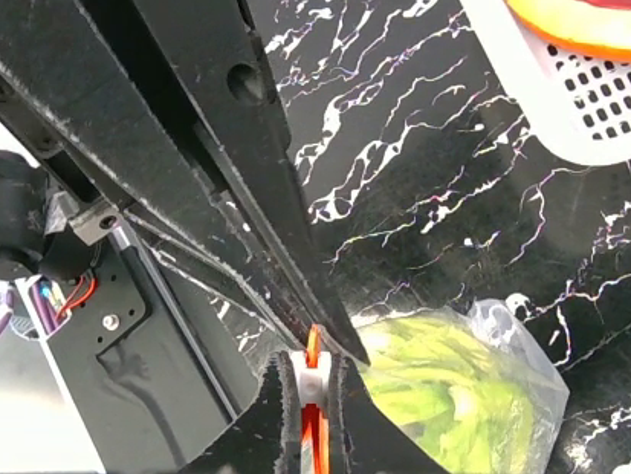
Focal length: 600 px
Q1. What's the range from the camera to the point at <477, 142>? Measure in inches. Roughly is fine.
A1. 18 inches.

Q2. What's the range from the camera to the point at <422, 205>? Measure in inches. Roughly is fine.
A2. 18 inches.

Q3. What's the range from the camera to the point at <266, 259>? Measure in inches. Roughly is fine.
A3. 6 inches.

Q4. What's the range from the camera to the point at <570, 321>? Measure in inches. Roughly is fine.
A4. 16 inches.

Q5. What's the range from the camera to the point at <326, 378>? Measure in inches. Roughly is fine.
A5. 5 inches.

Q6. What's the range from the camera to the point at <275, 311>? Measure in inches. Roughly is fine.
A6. 6 inches.

